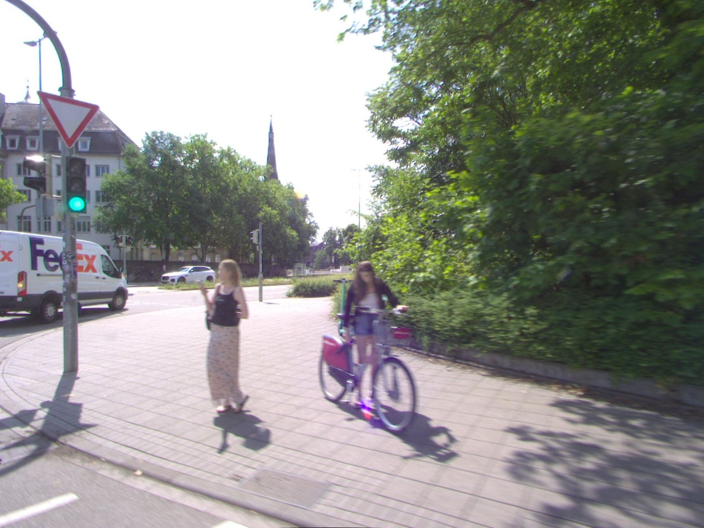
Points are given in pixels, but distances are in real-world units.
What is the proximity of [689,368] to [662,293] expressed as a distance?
2.47ft

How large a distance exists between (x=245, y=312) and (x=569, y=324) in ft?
12.9

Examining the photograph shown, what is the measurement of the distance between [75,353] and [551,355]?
6778 mm

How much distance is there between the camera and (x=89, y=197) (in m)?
6.37

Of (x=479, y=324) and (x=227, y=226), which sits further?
(x=227, y=226)

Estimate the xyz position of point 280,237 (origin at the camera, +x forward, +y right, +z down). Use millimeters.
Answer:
(67722, -11458, -3933)

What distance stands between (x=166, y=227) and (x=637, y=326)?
45.0 metres

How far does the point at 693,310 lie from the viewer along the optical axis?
4528 mm

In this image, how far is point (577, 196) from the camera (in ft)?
19.3

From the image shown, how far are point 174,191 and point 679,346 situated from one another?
4707 centimetres

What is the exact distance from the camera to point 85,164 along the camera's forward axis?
20.7 feet

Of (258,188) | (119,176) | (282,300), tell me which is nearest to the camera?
(282,300)

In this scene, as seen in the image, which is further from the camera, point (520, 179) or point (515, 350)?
point (520, 179)

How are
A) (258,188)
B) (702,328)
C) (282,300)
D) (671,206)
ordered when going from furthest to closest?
1. (258,188)
2. (282,300)
3. (671,206)
4. (702,328)

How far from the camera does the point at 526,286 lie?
6.01m

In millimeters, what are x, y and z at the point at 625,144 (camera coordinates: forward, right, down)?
(5261, 3177, -1331)

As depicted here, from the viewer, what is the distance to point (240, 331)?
15.4 ft

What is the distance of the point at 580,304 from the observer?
218 inches

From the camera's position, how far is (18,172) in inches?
2015

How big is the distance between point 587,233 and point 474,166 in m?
2.22

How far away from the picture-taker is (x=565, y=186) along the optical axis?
18.5 feet

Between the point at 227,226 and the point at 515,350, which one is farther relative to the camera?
the point at 227,226

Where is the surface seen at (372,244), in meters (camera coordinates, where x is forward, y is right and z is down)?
(13.06, 0.61, -0.55)
